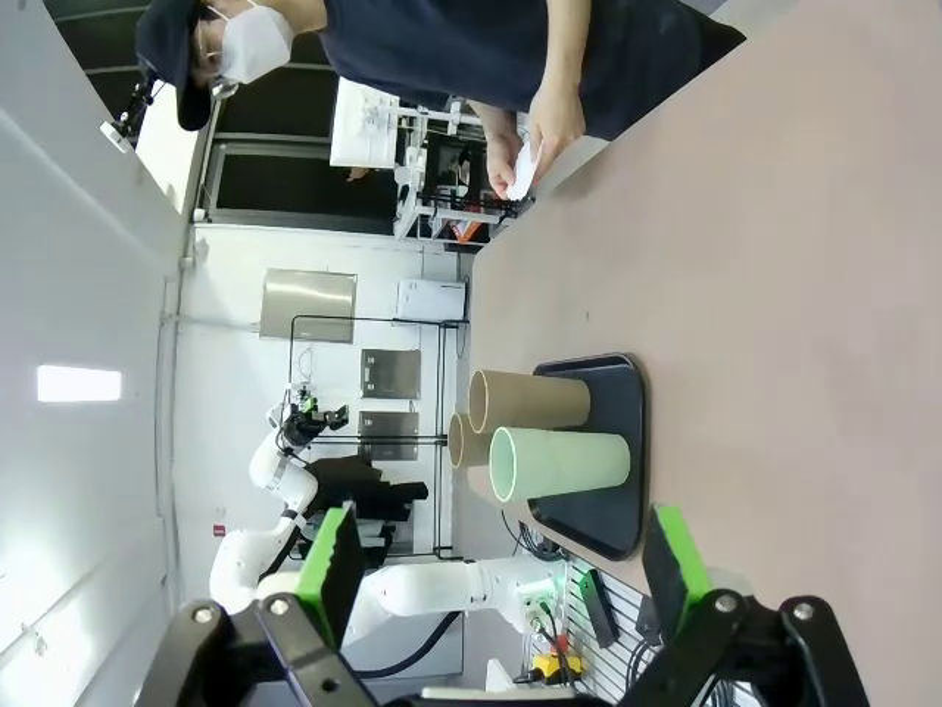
**Question:** how wide would u say the mint cup at 535,463 is
Use centimetres. Return JSON.
**Answer:** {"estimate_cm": 7.3}

**Question:** Need the farther of the tray at 604,519 and the mint cup at 535,463 from the camera. Return JSON.
**Answer:** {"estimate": "tray"}

**Question:** The mint cup at 535,463 — how long is it (centimetres)? Return JSON.
**Answer:** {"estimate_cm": 17.2}

